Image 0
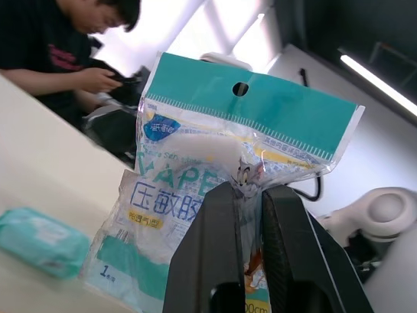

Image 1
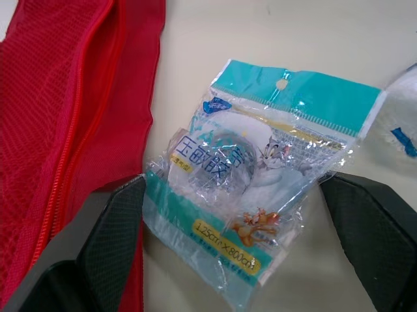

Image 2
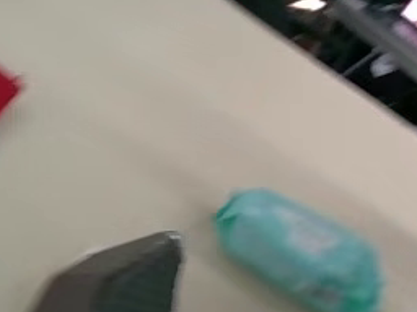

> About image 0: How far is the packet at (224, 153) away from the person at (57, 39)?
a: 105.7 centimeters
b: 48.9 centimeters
a
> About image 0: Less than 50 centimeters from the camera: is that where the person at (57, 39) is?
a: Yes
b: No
b
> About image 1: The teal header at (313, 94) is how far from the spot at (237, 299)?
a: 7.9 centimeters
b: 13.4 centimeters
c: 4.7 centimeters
a
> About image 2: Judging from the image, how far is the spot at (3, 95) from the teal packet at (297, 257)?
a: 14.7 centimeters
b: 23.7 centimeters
a
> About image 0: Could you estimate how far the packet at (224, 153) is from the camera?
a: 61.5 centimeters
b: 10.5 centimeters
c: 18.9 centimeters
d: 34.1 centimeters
b
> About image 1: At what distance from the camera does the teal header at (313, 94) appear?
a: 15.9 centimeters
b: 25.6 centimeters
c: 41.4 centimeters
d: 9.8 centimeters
d
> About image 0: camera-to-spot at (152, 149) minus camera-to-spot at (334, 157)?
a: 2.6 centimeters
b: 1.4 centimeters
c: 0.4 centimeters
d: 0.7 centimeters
a
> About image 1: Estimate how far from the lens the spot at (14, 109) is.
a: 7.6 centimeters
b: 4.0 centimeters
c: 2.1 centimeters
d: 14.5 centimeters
d
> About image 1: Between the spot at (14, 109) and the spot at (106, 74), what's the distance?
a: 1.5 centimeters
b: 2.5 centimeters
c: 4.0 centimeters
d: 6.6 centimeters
d
